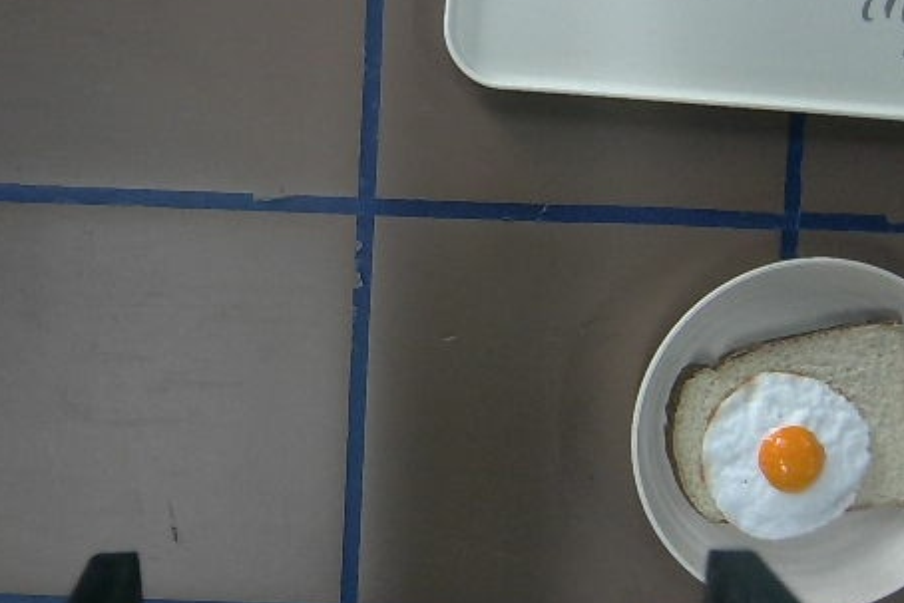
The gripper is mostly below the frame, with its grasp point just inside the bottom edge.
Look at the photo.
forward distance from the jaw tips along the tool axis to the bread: 35 centimetres
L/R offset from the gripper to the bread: 27 centimetres to the right
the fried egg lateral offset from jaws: 22 centimetres to the right
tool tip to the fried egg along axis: 33 centimetres
